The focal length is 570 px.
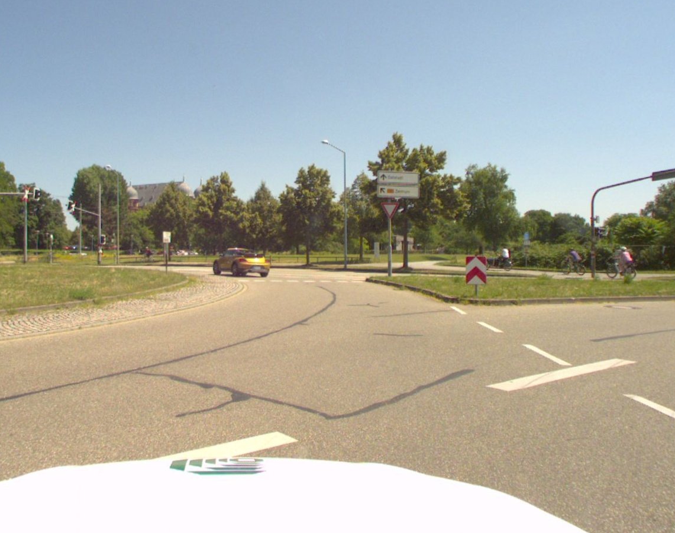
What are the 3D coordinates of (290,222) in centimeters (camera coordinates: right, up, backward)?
(-408, 393, -5175)

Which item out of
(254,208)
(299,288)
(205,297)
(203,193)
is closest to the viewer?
(205,297)

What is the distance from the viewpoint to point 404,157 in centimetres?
4591

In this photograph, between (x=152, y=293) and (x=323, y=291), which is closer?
(x=152, y=293)

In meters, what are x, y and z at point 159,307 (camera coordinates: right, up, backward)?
(-3.92, -0.94, -12.44)

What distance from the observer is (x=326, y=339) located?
935 centimetres

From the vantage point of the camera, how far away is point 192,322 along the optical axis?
1064 cm

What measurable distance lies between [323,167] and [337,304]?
37295 millimetres

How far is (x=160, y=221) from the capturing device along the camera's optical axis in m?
69.8

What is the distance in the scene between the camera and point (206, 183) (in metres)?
56.2

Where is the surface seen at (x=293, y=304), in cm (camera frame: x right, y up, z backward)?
(-108, -95, -1458)

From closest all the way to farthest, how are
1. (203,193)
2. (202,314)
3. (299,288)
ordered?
(202,314) → (299,288) → (203,193)

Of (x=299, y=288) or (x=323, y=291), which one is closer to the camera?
(x=323, y=291)

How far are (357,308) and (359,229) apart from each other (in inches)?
1693

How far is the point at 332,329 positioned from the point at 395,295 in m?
8.07

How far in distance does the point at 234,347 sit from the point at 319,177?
43.7m

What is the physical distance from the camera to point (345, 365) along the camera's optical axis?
7.32 m

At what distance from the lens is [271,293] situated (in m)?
17.9

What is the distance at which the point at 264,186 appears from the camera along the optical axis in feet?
212

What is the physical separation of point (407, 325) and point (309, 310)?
9.29ft

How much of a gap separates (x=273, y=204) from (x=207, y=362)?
56257 millimetres

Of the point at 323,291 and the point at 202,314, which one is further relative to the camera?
the point at 323,291

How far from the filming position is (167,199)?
66.5 m
